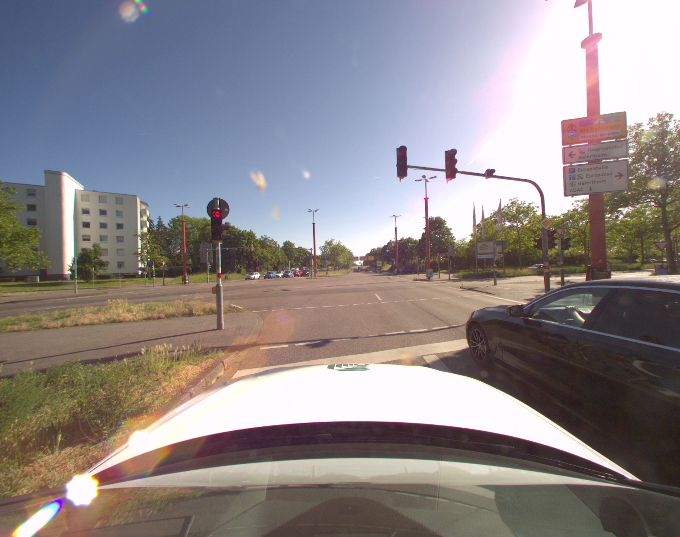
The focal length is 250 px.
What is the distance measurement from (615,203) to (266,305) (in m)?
31.3

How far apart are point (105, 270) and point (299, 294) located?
202 feet

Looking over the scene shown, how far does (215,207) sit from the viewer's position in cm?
689

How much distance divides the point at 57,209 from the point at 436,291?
68.8 metres

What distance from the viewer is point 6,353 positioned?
17.3ft

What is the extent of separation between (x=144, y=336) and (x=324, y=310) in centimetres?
543

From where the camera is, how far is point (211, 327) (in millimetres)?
7095

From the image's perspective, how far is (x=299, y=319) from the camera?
7.98 meters

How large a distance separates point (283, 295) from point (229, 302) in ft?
10.9

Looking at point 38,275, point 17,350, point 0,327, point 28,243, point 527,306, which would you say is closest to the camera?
point 527,306

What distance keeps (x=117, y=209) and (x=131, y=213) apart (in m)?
2.41

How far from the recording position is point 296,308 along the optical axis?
34.0 ft

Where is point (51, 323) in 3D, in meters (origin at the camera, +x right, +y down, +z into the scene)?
(-9.25, 1.76, 8.02)

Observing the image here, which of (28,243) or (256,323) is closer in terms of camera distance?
(256,323)

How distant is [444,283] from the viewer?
2321 centimetres

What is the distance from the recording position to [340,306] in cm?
1048

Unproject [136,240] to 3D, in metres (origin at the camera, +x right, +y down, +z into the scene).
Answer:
(-46.64, -5.95, 56.86)

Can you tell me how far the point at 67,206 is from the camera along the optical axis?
48869mm

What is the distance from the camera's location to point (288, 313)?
30.1 ft

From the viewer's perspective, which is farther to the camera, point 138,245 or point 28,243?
point 138,245

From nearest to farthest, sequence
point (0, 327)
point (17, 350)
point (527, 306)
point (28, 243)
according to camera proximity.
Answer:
1. point (527, 306)
2. point (17, 350)
3. point (0, 327)
4. point (28, 243)

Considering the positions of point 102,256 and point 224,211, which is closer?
point 224,211

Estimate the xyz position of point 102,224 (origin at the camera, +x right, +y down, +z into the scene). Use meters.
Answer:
(-51.51, -9.02, 54.07)
